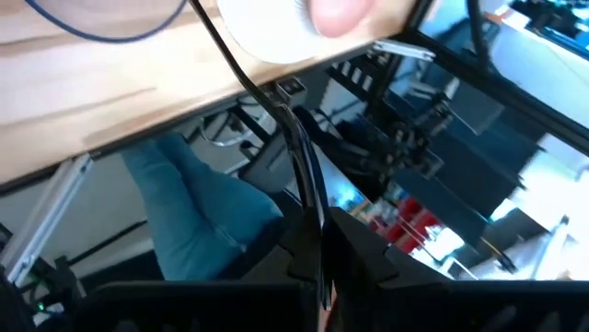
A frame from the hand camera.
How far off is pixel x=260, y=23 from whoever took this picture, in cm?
43.8 cm.

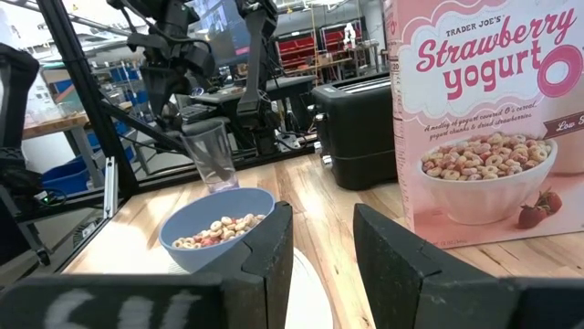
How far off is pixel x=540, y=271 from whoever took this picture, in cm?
28.4 cm.

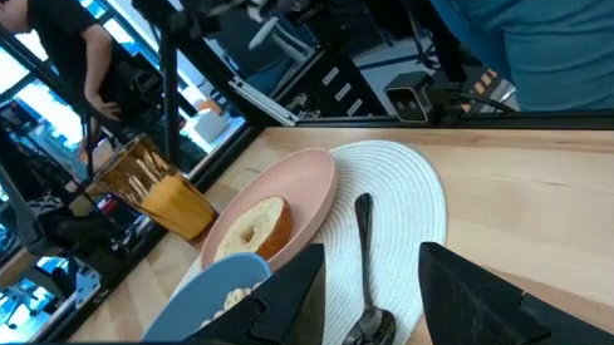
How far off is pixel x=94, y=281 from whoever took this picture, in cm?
73.1 cm.

